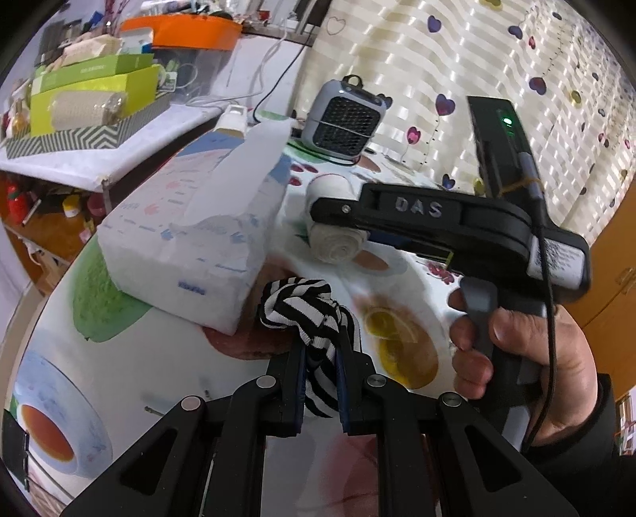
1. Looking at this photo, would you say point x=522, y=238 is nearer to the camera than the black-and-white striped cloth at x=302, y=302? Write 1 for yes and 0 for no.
1
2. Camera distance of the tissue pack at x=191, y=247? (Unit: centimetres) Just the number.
9.4
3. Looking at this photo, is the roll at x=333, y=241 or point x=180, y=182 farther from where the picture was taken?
roll at x=333, y=241
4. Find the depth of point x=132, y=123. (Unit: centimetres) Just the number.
23.8
